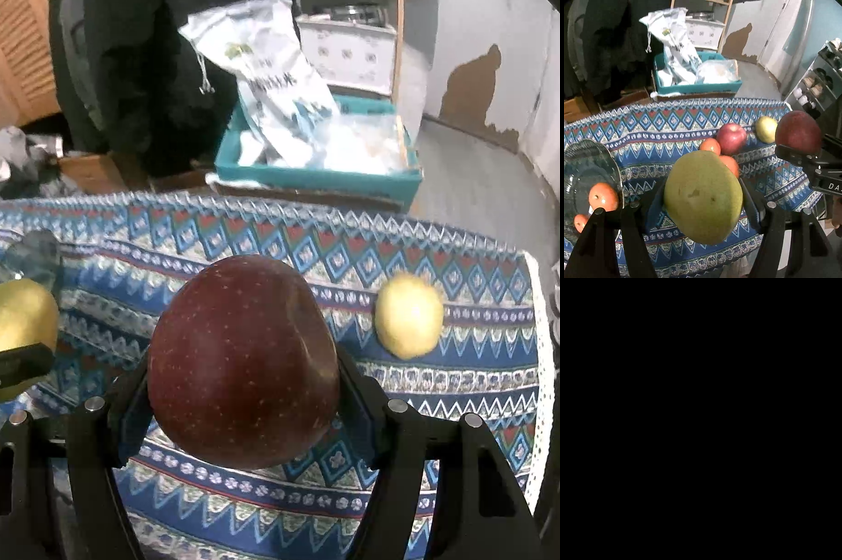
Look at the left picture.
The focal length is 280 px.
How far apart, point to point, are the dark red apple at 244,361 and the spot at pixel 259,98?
48.6 cm.
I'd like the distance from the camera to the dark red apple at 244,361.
7.0 cm.
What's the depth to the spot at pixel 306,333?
8.4 cm.
